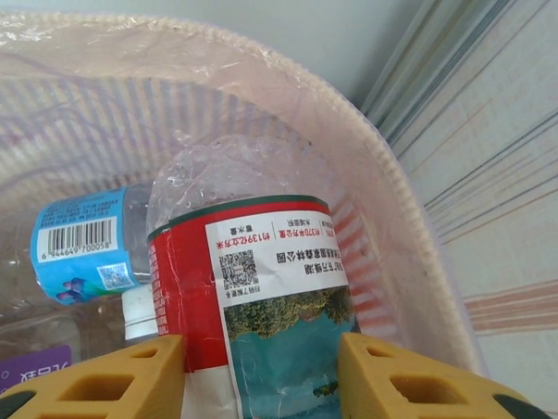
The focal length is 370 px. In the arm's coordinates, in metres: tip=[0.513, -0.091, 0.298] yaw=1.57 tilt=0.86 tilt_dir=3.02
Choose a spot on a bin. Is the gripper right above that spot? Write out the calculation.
Bin: pixel (373, 158)
Spot straight below the gripper: (262, 351)
Gap right in the picture ≈ 0.028 m
Gap up in the picture ≈ 0.050 m
Picture right, in the arm's axes = (cos(yaw), sin(yaw)) = (cos(1.57), sin(1.57)) = (0.001, 1.000)
Picture up, in the arm's axes = (-sin(yaw), cos(yaw)) = (-1.000, 0.001)
Move = gap right * picture right + gap up * picture up = 0.028 * (0.001, 1.000) + 0.050 * (-1.000, 0.001) = (-0.050, 0.028) m
New position = tip + move = (0.513, -0.091) + (-0.050, 0.028) = (0.463, -0.063) m
Distance to move = sqrt((-0.050)^2 + 0.028^2) = 0.057 m
Lined up (within 0.02 m)? 0.057 >= 0.02, so no
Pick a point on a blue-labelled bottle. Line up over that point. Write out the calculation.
Blue-labelled bottle: pixel (81, 246)
Spot straight below the gripper: (262, 351)
Gap right in the picture ≈ -0.064 m
Gap up in the picture ≈ 0.038 m
Picture right, in the arm's axes = (cos(yaw), sin(yaw)) = (cos(1.57), sin(1.57)) = (0.001, 1.000)
Picture up, in the arm's axes = (-sin(yaw), cos(yaw)) = (-1.000, 0.001)
Move = gap right * picture right + gap up * picture up = -0.064 * (0.001, 1.000) + 0.038 * (-1.000, 0.001) = (-0.038, -0.064) m
New position = tip + move = (0.513, -0.091) + (-0.038, -0.064) = (0.475, -0.155) m
Distance to move = sqrt((-0.038)^2 + (-0.064)^2) = 0.074 m
Lined up before moving (within 0.02 m)? 0.074 >= 0.02, so no
